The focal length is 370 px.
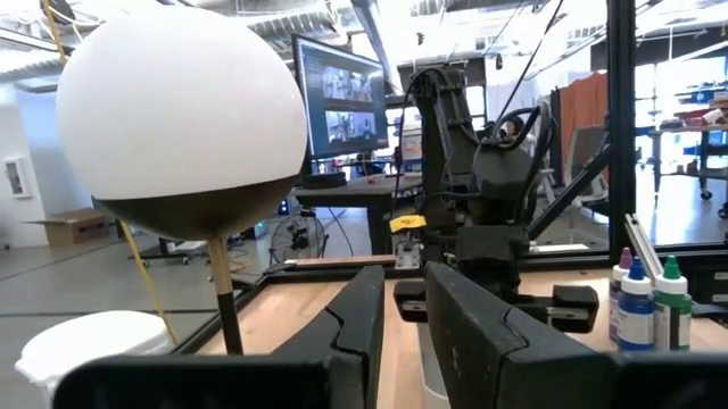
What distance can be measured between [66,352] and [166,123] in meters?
1.197

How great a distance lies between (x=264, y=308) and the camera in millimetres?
668

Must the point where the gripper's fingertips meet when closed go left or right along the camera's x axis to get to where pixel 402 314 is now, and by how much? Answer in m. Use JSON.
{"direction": "right", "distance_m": 0.026}

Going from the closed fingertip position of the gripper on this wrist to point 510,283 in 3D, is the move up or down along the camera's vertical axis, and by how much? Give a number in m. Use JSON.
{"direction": "down", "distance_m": 0.049}

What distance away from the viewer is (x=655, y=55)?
4.194 metres

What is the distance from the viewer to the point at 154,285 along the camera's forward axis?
3.385 meters

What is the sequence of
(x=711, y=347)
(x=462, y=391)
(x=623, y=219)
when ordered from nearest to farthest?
(x=462, y=391) < (x=711, y=347) < (x=623, y=219)

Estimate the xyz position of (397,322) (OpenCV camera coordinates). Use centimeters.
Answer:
(4.7, 17.5, 56.7)

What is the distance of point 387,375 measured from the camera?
0.437 metres

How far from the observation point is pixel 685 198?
11.556ft

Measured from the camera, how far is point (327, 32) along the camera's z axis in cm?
443.3

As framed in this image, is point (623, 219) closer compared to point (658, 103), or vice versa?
point (623, 219)

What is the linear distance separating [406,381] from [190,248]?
4288 mm

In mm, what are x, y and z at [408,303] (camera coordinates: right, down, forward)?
(41, 92, 357)

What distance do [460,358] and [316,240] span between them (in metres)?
3.401

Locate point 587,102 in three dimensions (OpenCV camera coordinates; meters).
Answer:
(1.953, -0.939, 3.237)

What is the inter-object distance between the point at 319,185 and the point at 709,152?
4.038 meters

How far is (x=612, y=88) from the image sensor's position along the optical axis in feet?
2.117

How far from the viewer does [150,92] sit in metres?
0.246

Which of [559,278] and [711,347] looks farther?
[559,278]

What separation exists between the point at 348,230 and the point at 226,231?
3.110 metres

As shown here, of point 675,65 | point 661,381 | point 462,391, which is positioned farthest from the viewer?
point 675,65

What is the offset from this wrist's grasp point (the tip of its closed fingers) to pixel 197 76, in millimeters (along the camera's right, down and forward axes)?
(-129, -112, 147)

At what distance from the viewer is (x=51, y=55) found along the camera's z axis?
4.527m

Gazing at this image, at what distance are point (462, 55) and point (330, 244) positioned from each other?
3.011 metres

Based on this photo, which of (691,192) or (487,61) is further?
(487,61)

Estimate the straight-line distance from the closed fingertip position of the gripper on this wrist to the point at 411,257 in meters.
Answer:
0.708
